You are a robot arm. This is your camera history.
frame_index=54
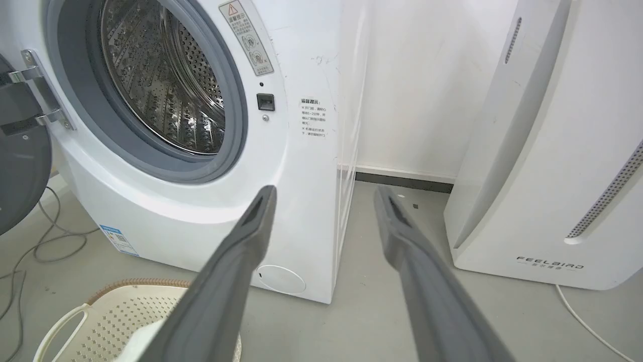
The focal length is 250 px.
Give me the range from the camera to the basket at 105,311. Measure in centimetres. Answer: 46.5 centimeters
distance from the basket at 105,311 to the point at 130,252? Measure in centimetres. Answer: 23.4 centimeters
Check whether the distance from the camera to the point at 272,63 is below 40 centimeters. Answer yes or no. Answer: yes
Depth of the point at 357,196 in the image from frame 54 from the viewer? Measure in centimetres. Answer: 91.2 centimeters
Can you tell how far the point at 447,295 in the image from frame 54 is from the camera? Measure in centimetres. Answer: 6.5 centimeters
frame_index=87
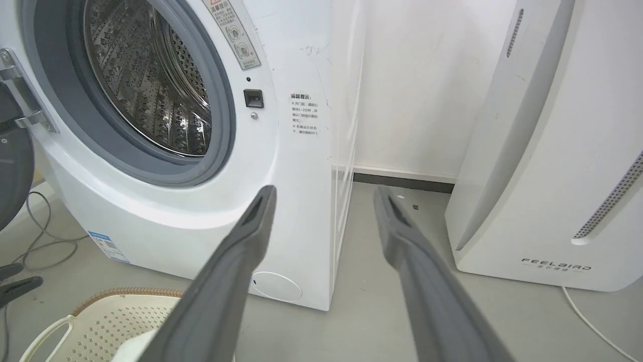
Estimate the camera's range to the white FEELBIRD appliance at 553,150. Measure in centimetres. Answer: 38.3 centimeters
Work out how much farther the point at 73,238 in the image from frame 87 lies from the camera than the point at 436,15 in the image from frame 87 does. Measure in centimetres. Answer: 15.1 centimeters
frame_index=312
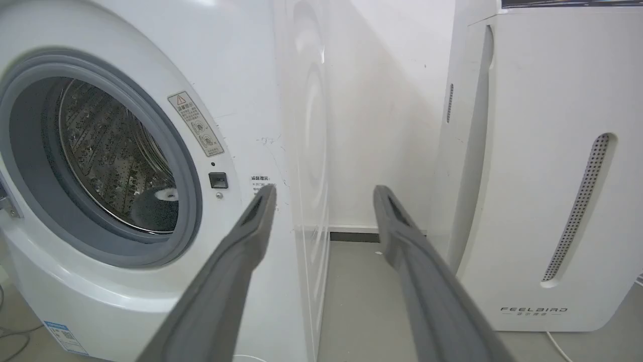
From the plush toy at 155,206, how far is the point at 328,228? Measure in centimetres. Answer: 53.8 centimeters
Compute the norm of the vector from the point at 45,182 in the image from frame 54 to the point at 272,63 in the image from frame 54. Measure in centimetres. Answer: 52.6 centimeters
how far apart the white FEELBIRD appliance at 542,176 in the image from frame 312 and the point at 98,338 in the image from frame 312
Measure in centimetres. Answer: 91.6 centimeters
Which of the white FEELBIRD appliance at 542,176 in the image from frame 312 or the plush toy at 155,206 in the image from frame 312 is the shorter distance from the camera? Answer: the white FEELBIRD appliance
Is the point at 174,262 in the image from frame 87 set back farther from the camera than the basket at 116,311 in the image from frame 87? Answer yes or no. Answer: yes
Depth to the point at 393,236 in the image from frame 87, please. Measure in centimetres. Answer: 8.6 centimeters
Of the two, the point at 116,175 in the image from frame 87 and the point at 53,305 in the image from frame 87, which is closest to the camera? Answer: the point at 116,175 in the image from frame 87
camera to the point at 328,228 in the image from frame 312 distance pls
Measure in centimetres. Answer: 87.9 centimeters
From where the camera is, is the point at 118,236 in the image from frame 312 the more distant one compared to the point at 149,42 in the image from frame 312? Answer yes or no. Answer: yes
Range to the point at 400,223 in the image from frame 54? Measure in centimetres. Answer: 8.9 centimeters
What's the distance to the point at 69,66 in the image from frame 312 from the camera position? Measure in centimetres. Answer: 28.5 centimeters
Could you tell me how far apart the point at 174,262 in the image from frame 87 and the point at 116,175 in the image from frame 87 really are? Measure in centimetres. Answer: 23.1 centimeters
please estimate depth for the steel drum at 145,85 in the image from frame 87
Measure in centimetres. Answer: 53.3 centimeters
